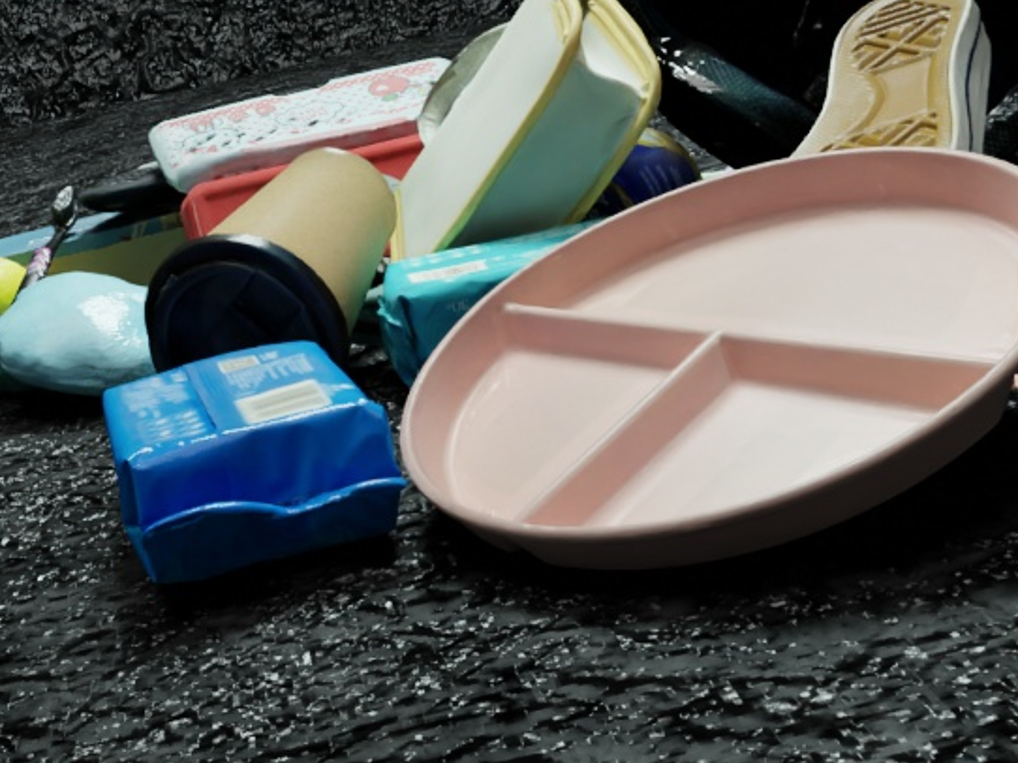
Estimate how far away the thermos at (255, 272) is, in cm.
77.4
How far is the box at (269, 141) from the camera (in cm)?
101.8
